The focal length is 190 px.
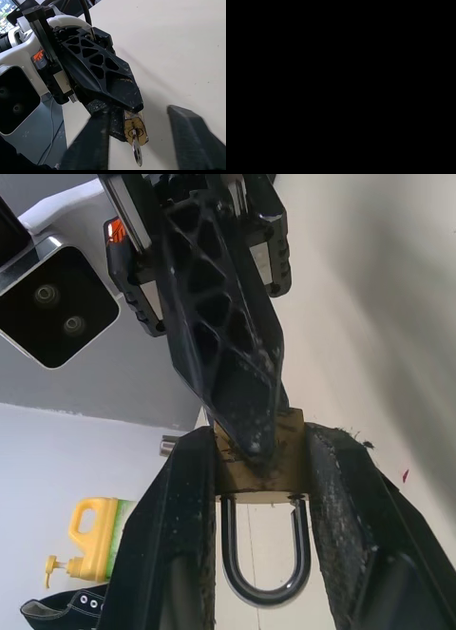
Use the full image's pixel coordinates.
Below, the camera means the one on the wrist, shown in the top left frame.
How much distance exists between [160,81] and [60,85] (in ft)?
0.45

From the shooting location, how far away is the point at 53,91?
149mm

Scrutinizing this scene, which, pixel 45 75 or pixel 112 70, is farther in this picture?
pixel 45 75

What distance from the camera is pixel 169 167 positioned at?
0.16 meters

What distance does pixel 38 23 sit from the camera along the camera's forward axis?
111 millimetres

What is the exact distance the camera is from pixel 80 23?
0.501ft

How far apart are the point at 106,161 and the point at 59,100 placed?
0.322ft

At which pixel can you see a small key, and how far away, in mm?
(137, 155), 95 mm

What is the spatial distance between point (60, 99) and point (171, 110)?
97 millimetres

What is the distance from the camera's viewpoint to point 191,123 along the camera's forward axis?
0.07m

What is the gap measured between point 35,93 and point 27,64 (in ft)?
0.08

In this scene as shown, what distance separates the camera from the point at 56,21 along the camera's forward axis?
143 mm

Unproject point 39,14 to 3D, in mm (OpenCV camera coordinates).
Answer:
(-42, -41, 111)

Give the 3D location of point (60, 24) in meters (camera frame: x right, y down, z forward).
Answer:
(-0.039, -0.044, 0.143)

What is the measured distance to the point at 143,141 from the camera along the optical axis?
102mm

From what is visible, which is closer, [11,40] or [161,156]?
[161,156]

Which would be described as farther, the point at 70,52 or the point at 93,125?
the point at 70,52

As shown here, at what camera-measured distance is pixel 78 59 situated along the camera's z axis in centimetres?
10.7
